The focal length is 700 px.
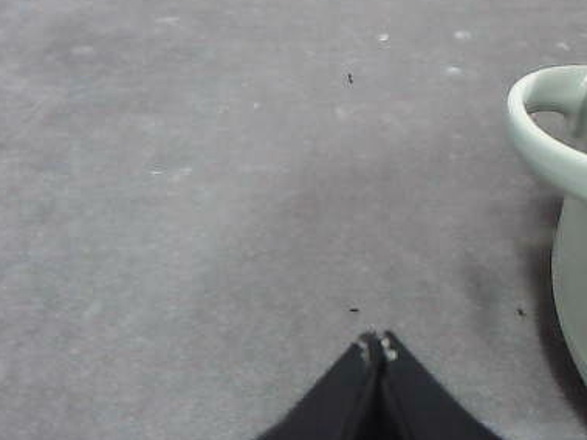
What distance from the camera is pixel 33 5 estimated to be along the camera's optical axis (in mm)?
675

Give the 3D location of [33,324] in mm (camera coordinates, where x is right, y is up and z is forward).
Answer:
(-110, -45, 318)

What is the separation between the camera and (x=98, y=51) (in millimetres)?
572

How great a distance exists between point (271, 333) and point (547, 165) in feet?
0.52

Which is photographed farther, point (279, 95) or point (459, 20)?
point (459, 20)

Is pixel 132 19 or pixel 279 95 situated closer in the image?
pixel 279 95

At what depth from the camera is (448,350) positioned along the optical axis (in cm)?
28.3

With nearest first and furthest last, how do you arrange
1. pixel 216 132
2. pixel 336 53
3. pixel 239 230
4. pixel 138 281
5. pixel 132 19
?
pixel 138 281
pixel 239 230
pixel 216 132
pixel 336 53
pixel 132 19

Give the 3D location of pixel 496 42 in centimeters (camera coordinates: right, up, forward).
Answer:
(16.0, 14.1, 54.1)

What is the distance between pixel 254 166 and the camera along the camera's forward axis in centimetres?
41.2

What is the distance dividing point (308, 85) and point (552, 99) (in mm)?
302

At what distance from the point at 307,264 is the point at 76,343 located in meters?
0.10

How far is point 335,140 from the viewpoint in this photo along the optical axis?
17.00 inches

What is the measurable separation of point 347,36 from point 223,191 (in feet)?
0.78

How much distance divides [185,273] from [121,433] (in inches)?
3.52

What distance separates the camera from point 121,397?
0.919 feet

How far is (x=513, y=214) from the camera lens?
0.36 m

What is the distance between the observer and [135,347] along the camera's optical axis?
0.987ft

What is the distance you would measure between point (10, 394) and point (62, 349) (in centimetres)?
2.6

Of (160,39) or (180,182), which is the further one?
(160,39)

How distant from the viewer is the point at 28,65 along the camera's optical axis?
1.822 feet

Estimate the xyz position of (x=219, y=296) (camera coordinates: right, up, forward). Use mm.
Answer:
(-33, -34, 322)

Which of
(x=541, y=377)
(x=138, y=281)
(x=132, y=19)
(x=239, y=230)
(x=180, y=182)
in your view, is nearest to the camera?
(x=541, y=377)
